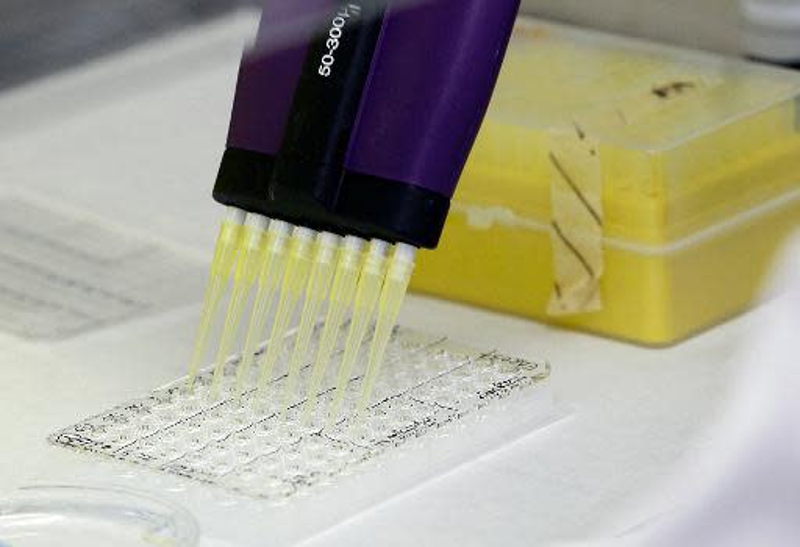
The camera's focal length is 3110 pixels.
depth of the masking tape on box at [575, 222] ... 964 mm
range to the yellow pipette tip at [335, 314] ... 885 mm
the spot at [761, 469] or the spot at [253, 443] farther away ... The spot at [253, 443]
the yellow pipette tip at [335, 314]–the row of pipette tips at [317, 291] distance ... 10 mm
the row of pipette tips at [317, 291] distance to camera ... 880 mm
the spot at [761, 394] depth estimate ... 736 mm
